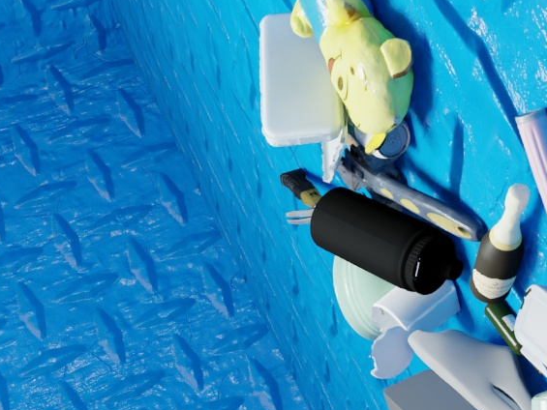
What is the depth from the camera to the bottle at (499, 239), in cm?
88.1
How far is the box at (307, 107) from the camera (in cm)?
110.4
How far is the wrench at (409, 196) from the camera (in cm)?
105.1
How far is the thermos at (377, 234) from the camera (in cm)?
110.7
